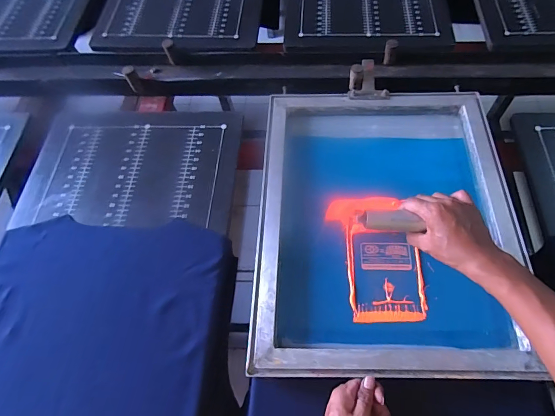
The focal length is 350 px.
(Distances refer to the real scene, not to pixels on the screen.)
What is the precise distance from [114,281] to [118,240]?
2.79 inches

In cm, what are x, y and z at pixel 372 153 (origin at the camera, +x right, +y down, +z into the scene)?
(18.7, -10.6, 66.2)

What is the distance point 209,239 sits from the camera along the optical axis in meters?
0.611

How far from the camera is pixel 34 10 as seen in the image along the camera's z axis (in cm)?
92.4

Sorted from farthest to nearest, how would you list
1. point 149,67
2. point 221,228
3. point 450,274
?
1. point 149,67
2. point 221,228
3. point 450,274

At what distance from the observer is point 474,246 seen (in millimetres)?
381

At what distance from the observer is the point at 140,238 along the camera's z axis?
2.043 feet

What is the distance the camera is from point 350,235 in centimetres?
57.1

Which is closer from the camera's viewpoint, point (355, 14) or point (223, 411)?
point (223, 411)

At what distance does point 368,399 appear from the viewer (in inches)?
16.83

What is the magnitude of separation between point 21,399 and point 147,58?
2.196 feet

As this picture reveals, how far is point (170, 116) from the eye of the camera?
0.731 meters

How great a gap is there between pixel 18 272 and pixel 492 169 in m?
0.818

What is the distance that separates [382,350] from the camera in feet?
1.519

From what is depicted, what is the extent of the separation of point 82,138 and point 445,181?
71.0 cm

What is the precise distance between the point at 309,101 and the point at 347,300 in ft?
1.289

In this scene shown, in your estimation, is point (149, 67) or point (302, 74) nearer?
point (302, 74)

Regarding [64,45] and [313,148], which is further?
[64,45]

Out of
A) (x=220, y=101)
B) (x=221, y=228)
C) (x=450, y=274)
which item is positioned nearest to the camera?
(x=450, y=274)

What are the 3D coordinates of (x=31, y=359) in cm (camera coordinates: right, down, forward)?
(-36.9, 22.9, 55.7)

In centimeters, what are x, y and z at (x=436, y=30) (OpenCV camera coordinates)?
(36.6, -40.8, 76.8)

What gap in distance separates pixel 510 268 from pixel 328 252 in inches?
10.37

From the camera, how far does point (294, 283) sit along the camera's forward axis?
0.543m
